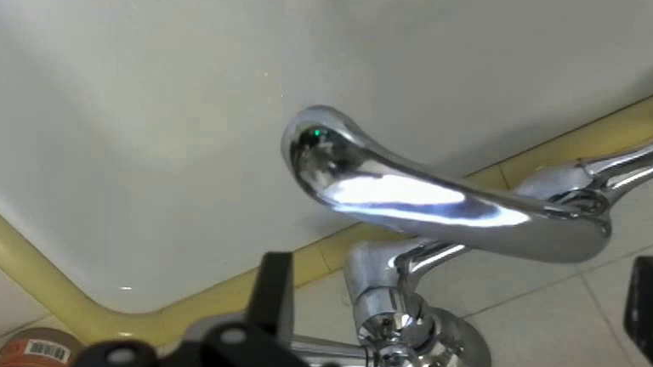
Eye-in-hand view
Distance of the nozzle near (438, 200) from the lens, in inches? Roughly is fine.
9 in
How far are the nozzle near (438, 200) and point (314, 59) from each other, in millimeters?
384 mm
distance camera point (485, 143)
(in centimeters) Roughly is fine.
48 cm
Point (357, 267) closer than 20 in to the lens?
yes
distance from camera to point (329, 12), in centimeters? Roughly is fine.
56 cm
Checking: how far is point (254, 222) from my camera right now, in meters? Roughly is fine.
0.52 m
